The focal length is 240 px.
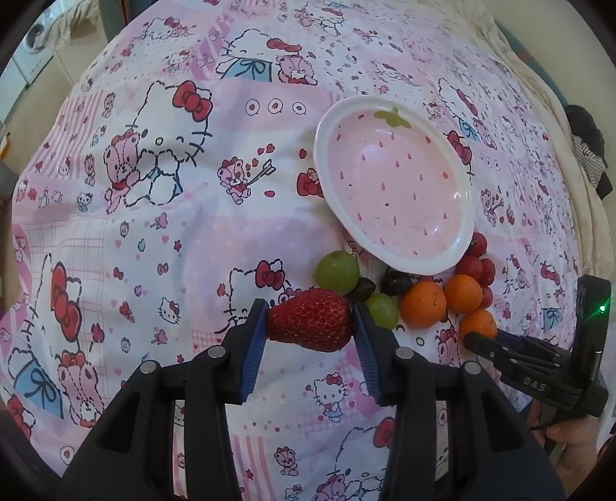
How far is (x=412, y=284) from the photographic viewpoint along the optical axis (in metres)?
0.191

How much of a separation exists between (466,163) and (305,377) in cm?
31.8

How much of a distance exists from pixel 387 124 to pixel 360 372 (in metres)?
0.256

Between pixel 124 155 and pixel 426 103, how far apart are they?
0.367 m

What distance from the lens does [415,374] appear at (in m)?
0.064

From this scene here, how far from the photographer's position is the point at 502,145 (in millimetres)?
296

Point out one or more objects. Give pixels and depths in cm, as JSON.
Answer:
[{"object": "pink cartoon-print cloth", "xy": [154, 231], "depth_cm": 13.8}, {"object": "red strawberry", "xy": [309, 327], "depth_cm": 10.7}, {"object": "pink strawberry-print plate", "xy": [319, 154], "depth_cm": 18.7}]

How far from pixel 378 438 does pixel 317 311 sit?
0.146m

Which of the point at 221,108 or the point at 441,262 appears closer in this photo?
the point at 221,108

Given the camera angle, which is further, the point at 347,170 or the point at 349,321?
the point at 347,170

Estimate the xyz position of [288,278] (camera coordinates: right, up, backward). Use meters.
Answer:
(-0.016, -0.023, -0.173)

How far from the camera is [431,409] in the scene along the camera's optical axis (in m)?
0.048

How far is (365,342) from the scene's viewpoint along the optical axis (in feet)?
0.288

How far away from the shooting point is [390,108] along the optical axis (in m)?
0.231

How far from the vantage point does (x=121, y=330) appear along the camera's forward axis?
0.120 m

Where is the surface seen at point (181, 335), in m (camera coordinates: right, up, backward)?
(-0.091, -0.062, -0.141)

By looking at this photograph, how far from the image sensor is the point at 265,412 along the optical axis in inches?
5.45

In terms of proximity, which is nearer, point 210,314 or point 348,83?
point 210,314
